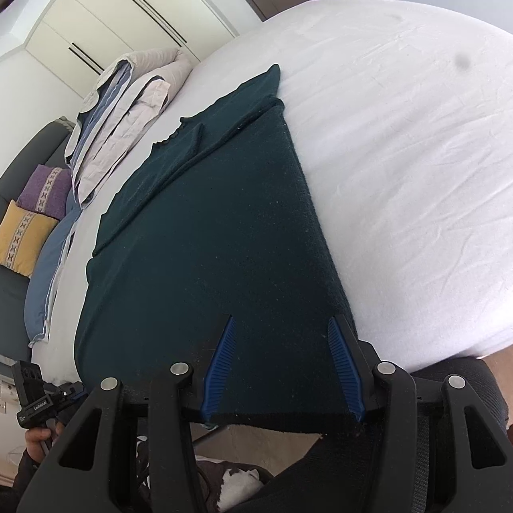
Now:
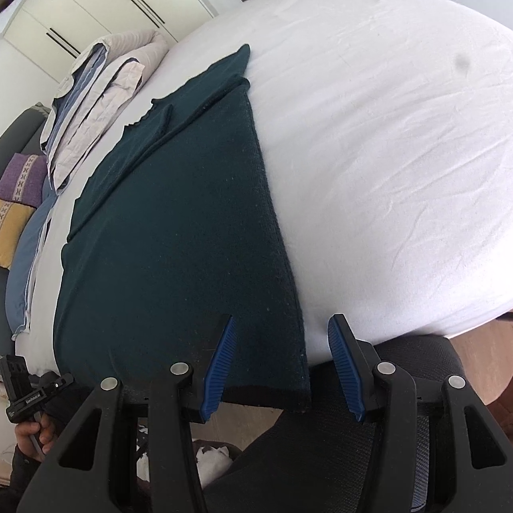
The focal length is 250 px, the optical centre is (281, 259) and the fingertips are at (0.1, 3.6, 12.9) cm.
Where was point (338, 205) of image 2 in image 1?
[389, 233]
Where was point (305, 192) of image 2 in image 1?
[354, 218]
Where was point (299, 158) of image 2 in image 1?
[344, 183]
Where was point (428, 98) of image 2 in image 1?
[464, 122]
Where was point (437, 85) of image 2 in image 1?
[471, 108]
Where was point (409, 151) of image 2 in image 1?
[453, 177]
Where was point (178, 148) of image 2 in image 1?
[213, 165]
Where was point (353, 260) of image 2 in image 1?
[404, 286]
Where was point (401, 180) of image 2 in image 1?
[447, 207]
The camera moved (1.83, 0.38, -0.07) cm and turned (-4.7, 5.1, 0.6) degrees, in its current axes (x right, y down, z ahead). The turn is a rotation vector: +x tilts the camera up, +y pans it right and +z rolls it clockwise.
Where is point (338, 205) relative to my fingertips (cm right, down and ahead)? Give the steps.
In image 1: (389, 233)
Lens distortion: too large to triangulate
Depth by eye ≈ 15.2 cm
Right of the camera ≈ 3.6 cm
Down from the camera ≈ -3.4 cm
Offset = (right, down, depth) − fingertips = (3.6, -3.4, 15.2) − (0.1, 3.6, 12.9) = (3.5, -7.0, 2.3) cm
If I closed now, would that point be between the fingertips? no
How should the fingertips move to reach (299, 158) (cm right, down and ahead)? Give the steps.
In image 1: (344, 183)
Lens distortion: too large to triangulate
Depth by eye ≈ 18.2 cm
Right of the camera ≈ 1.4 cm
Down from the camera ≈ -7.8 cm
Offset = (right, down, depth) − fingertips = (1.4, -7.8, 18.2) − (0.1, 3.6, 12.9) = (1.3, -11.4, 5.3) cm
If I closed now, would that point be between the fingertips? no
